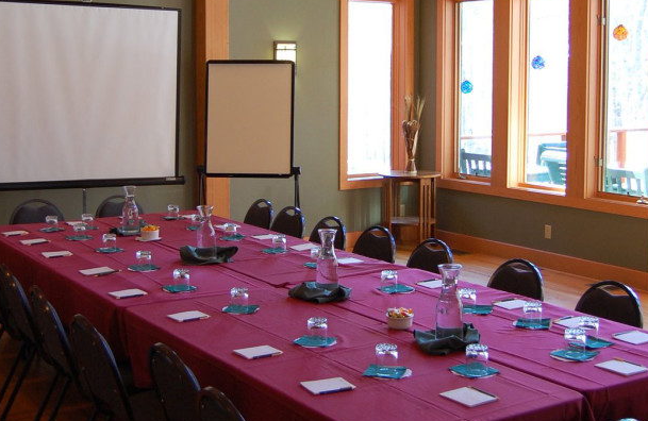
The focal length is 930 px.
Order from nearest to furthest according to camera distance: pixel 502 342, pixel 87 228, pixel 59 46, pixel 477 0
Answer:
pixel 502 342
pixel 87 228
pixel 59 46
pixel 477 0

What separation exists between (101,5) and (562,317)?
5.69 metres

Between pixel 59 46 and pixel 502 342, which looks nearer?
pixel 502 342

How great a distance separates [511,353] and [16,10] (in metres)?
5.90

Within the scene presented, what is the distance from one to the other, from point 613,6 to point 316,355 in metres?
5.88

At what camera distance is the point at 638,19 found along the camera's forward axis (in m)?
8.10

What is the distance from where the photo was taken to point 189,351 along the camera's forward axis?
3.88 m

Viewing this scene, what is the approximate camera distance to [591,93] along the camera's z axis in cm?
855

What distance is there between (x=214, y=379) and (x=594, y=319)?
1.65m

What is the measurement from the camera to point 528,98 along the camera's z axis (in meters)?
9.46

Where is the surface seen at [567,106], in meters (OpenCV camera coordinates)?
(2.31, -0.98, 8.79)

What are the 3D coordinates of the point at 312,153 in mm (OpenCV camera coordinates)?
(-125, -611, 10010)

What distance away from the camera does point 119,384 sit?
3712 millimetres

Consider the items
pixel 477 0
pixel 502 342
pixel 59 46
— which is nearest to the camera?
pixel 502 342

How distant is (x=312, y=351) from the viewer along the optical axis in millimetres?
3752

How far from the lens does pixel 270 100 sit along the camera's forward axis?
8937mm

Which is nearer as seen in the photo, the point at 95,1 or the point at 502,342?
the point at 502,342

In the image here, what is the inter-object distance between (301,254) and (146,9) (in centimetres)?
378

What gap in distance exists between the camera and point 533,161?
372 inches

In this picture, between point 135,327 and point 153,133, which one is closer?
point 135,327

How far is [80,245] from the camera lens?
6239mm

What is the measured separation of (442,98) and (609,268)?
289cm

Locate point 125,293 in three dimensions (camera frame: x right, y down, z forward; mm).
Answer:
(-1015, 426, 4769)
